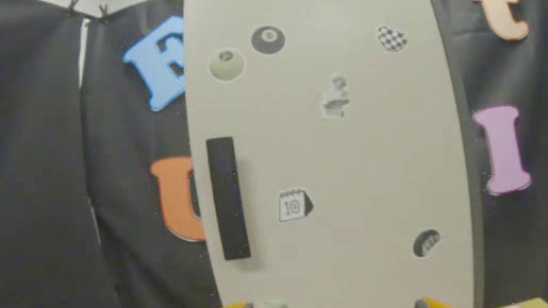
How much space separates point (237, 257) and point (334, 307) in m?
0.138

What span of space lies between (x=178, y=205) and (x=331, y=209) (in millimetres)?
827

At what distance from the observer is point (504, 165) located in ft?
2.890

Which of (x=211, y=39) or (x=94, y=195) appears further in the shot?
(x=94, y=195)

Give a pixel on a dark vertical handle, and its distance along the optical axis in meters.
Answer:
[228,198], 0.348 meters

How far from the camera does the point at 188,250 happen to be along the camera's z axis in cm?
109.2

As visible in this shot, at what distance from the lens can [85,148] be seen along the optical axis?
120.8cm

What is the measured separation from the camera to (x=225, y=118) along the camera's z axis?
0.372 metres

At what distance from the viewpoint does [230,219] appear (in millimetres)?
347

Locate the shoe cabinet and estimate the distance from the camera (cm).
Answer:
[336,178], 38.4 cm

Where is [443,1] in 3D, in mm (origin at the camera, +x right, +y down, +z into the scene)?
(524, -592, 943)

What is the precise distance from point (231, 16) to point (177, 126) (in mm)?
812

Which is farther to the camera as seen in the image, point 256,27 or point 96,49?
point 96,49

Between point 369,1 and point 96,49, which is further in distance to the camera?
point 96,49

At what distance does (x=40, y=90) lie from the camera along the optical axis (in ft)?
3.456

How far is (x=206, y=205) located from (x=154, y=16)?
1165 mm

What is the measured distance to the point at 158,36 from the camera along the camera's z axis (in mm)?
1197

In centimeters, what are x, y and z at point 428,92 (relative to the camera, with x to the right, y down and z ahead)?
(19.4, -9.4, 41.0)

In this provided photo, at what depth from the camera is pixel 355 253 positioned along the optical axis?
1.242 ft
